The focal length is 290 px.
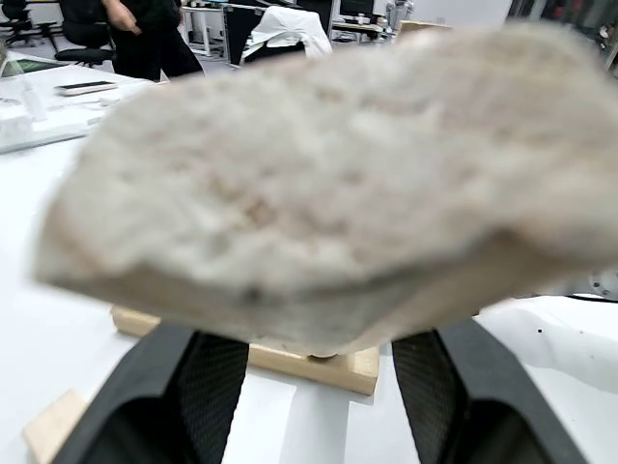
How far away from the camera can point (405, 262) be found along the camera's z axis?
0.037 metres

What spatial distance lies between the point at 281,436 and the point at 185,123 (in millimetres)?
229

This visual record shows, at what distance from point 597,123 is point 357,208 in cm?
3.1

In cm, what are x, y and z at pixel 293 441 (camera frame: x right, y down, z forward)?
(-1.6, 13.6, 21.3)

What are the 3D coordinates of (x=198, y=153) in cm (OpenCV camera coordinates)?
(-1.7, -1.5, 4.3)

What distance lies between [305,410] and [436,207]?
0.766ft

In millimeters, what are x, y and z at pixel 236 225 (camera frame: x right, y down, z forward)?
(-11, -4, 40)

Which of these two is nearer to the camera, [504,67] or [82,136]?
[504,67]

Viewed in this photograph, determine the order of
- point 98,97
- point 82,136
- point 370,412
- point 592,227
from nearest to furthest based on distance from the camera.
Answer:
point 592,227
point 370,412
point 82,136
point 98,97

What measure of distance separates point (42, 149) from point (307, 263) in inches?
30.06

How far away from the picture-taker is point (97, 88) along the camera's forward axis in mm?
874

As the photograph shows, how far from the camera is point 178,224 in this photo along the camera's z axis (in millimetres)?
39

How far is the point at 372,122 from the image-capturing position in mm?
41

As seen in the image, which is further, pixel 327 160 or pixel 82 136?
pixel 82 136

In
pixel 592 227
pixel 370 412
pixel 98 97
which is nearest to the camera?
pixel 592 227

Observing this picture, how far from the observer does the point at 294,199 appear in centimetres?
4.0

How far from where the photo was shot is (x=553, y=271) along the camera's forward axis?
0.038 meters

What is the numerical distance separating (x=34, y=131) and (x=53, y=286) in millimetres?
764

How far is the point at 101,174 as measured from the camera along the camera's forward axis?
0.042 meters

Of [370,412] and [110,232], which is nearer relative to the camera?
[110,232]

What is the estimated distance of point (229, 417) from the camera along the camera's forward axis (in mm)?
77

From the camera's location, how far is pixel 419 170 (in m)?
0.038
